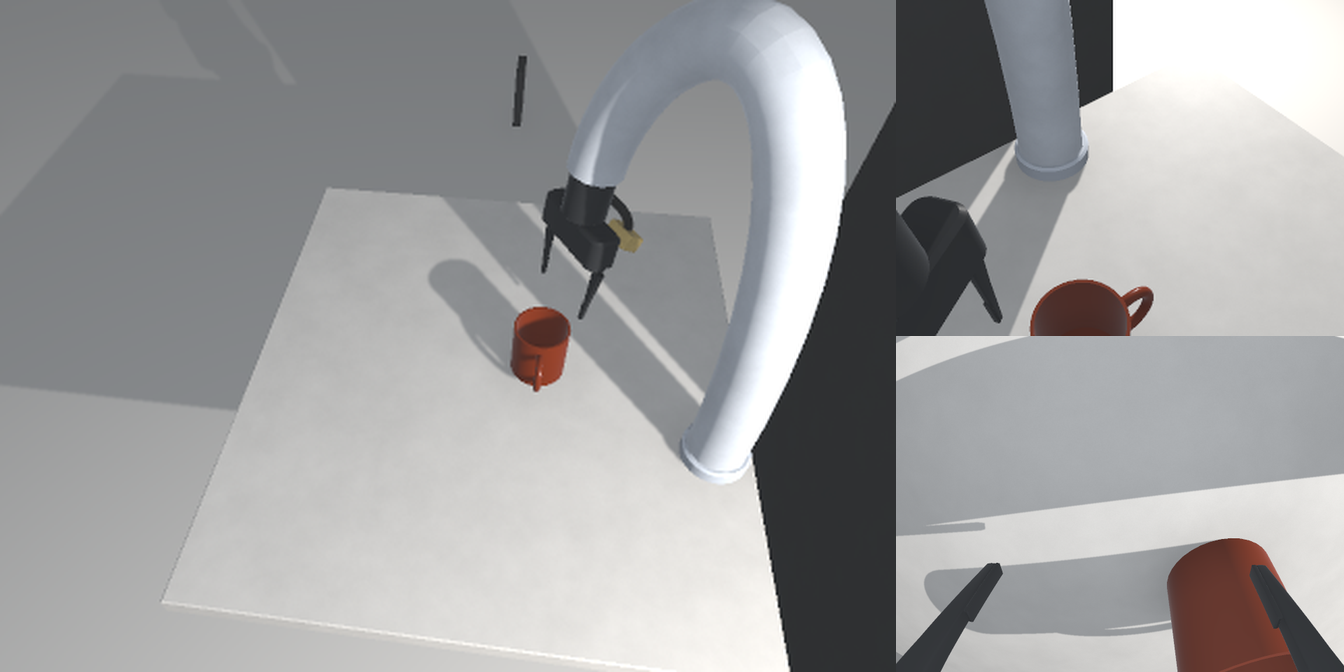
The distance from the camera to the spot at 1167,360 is 12.0 cm.
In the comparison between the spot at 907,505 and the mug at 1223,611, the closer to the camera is the mug at 1223,611.
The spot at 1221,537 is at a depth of 17.3 cm.
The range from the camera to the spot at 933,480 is 15.9 cm.
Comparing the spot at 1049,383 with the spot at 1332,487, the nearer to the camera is the spot at 1049,383.
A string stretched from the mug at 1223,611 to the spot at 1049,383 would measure 14.3 cm.
